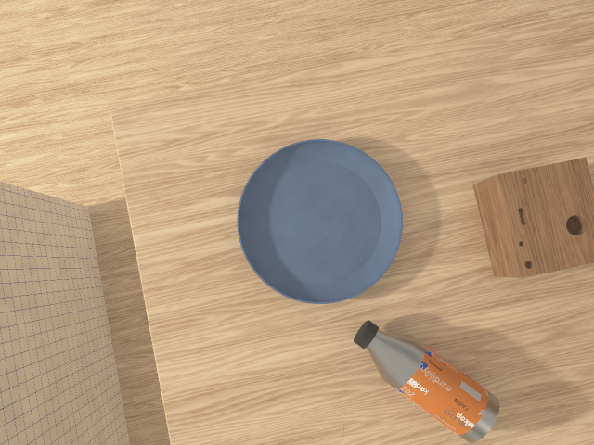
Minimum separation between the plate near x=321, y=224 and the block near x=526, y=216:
9.7 centimeters
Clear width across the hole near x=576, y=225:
2.2 centimeters
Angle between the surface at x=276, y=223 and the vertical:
90 degrees
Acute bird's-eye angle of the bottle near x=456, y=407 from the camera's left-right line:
36 degrees
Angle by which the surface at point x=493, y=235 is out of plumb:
0 degrees
